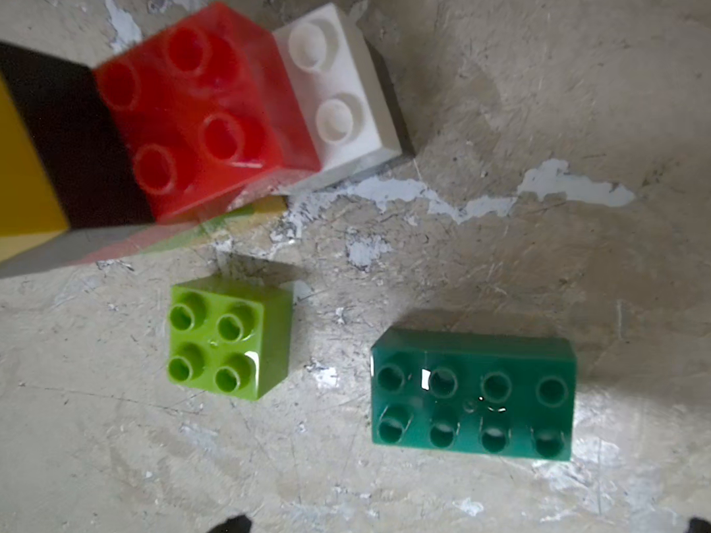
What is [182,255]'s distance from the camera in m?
0.180

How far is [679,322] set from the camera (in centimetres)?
12.3

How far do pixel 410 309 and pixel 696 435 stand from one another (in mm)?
105

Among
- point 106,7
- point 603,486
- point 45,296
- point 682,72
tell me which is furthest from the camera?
point 45,296

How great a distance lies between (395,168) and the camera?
0.148 m

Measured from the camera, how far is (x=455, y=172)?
0.465 ft

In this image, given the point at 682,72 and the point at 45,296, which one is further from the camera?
the point at 45,296

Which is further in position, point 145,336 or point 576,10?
point 145,336

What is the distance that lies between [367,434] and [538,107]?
0.122 meters

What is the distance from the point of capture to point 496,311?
14.3 centimetres

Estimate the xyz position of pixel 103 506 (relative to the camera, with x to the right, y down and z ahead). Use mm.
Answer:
(-103, 95, 212)

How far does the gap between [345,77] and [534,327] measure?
0.298ft

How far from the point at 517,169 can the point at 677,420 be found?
0.095m

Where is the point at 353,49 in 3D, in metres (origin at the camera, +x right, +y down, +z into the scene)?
(0.001, -0.048, 0.112)

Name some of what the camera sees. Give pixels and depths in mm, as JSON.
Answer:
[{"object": "loose lime green lego brick", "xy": [228, 339], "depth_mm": 151}, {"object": "loose dark green brick", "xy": [472, 395], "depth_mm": 130}]

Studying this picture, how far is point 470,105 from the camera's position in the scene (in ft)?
0.450

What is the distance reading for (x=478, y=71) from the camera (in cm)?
13.5

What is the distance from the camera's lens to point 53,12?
0.181m
